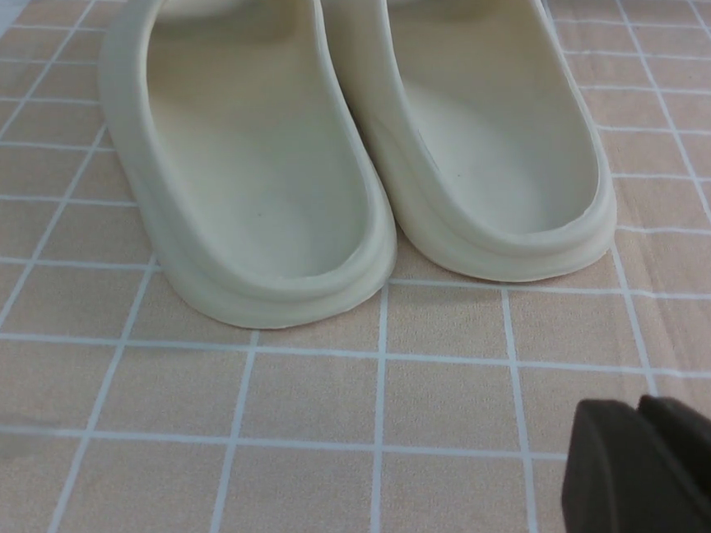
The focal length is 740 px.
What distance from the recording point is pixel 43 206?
343 millimetres

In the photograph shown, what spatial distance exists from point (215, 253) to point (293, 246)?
40mm

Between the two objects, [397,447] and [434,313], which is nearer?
[397,447]

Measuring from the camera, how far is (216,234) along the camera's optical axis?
0.987 ft

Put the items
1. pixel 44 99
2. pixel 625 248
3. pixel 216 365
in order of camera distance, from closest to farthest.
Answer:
1. pixel 216 365
2. pixel 625 248
3. pixel 44 99

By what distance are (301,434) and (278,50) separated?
0.199 m

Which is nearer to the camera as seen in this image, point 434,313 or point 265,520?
point 265,520

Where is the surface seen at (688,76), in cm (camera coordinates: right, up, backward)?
(19.3, 11.1, -43.8)

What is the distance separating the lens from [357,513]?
9.06 inches

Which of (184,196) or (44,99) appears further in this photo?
(44,99)

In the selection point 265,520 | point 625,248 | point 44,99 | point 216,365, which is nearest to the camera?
point 265,520

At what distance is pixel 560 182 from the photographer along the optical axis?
12.62 inches

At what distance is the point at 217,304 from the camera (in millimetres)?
282

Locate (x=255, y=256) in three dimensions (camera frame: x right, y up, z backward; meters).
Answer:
(-0.040, 0.004, -0.298)

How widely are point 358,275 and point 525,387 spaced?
0.073 meters

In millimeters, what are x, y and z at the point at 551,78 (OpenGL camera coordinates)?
(90, 86, -344)

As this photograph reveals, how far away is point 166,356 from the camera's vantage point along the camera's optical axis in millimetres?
276

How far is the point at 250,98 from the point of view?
36.4 cm

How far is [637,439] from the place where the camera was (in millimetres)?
102

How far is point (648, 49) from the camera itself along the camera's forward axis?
46.0 cm

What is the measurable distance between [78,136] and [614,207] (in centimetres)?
26.6

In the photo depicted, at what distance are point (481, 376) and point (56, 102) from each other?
0.285m

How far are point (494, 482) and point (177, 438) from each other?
0.106 metres
